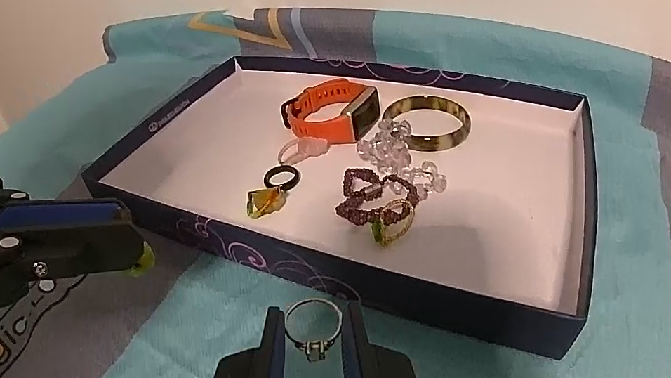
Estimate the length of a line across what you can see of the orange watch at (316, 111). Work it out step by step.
Real span ≈ 7.0 cm
Edge pixels: (281, 111), (380, 111)
Apparent span = 380 - 281 = 99 px
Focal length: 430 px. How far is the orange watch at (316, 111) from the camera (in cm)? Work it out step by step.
Distance from the camera = focal length * real span / apparent span = 430 * 7.0 / 99 = 30.4 cm
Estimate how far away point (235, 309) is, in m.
0.205
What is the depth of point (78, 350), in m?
0.197
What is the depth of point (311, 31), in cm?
41.0
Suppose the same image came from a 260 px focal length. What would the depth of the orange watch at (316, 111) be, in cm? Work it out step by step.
Distance from the camera = focal length * real span / apparent span = 260 * 7.0 / 99 = 18.4 cm
